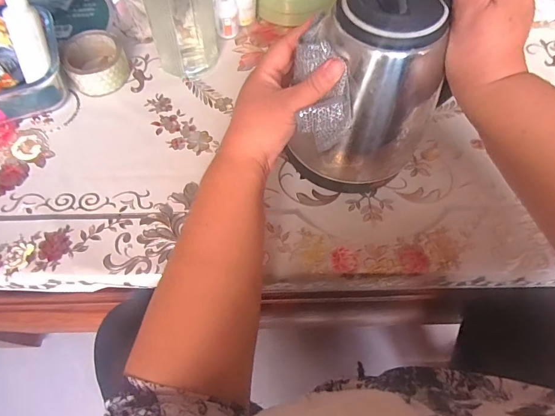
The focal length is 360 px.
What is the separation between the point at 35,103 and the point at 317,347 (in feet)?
2.381

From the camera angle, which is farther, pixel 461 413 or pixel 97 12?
pixel 97 12

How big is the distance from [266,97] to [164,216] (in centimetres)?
18.4

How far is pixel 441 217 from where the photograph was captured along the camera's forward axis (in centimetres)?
42.3

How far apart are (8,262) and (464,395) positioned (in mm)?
463

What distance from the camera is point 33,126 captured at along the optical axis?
1.491 feet

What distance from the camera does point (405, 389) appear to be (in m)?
0.360

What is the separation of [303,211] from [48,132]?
13.96 inches

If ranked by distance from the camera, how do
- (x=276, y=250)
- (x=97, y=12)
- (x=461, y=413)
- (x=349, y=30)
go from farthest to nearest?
1. (x=97, y=12)
2. (x=276, y=250)
3. (x=349, y=30)
4. (x=461, y=413)

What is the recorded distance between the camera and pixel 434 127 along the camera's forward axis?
19.07 inches

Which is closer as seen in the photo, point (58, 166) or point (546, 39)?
point (58, 166)

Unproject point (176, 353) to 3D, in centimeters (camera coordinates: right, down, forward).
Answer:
(-7.4, 10.6, 25.5)

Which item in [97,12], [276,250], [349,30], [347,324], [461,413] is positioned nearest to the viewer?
[461,413]

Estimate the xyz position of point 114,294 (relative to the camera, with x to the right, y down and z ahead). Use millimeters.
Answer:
(-250, 132, 527)

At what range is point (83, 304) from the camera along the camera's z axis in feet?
1.723

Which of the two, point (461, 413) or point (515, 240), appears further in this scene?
point (515, 240)

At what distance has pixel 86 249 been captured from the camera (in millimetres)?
379

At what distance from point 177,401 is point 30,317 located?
0.451 meters

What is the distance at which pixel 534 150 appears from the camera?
0.285m

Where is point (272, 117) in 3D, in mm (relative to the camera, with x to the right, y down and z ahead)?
(-5, -80, 315)

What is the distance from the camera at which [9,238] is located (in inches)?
14.92

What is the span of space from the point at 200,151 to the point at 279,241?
0.158 meters

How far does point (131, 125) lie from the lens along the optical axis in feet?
1.522
